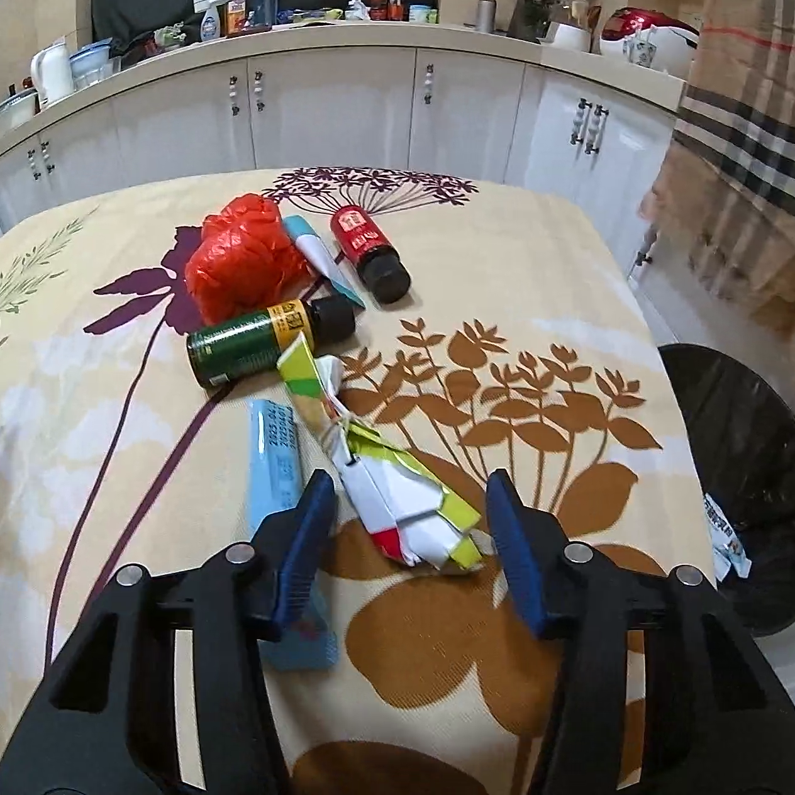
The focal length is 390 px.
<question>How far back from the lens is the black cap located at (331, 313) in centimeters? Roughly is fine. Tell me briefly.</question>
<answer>Around 15 cm.</answer>
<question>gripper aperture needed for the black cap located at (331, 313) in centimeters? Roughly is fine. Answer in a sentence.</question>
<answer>I'd say 2 cm.</answer>
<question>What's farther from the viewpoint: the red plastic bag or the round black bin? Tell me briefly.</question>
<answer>The round black bin.</answer>
